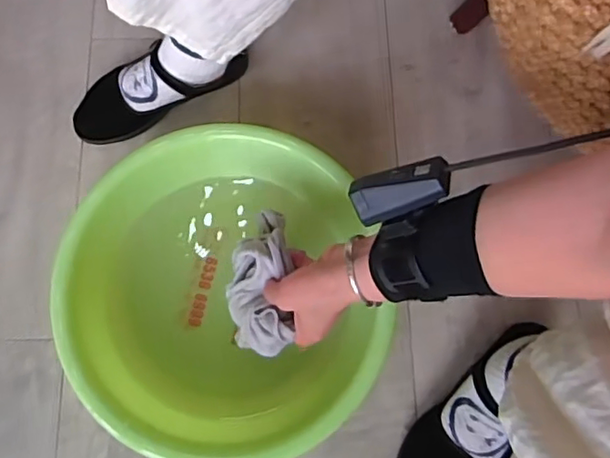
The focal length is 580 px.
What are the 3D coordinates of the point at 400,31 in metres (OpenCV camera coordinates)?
(0.129, -0.270, 0.783)

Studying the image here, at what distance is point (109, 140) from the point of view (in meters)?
0.699

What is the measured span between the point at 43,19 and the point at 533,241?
2.298ft

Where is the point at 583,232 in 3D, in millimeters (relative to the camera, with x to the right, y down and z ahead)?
(156, 1, 338)

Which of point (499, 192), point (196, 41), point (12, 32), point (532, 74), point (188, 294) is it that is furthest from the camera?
point (12, 32)

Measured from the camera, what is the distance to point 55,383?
0.653m

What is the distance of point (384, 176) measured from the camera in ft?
1.393

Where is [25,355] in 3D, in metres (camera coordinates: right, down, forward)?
(-0.322, 0.146, 0.655)

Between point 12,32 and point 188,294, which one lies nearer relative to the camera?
point 188,294

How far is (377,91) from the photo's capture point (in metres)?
0.764

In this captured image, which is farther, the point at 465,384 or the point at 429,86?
the point at 429,86

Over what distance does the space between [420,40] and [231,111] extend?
27.5 centimetres

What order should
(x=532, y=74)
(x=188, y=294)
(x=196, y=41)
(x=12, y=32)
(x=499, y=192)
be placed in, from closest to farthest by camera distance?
(x=499, y=192), (x=532, y=74), (x=196, y=41), (x=188, y=294), (x=12, y=32)

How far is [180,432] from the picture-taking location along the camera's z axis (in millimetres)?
570

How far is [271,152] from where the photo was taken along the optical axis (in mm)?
629

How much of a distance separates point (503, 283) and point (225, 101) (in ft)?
1.518

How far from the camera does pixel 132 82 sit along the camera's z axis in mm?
667

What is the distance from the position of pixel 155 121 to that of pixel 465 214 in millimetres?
449

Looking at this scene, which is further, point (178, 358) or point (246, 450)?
point (178, 358)

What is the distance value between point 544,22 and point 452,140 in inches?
11.00

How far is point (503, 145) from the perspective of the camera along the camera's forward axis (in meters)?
0.752

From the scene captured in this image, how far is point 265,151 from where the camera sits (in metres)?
0.632

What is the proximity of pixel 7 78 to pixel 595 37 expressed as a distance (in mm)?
682
